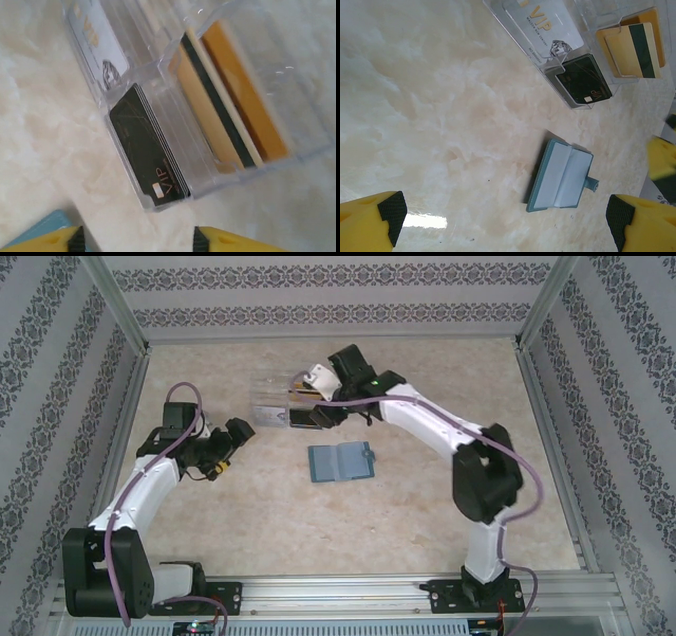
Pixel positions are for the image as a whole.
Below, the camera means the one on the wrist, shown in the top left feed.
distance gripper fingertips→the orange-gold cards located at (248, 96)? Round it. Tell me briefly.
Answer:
9 cm in a straight line.
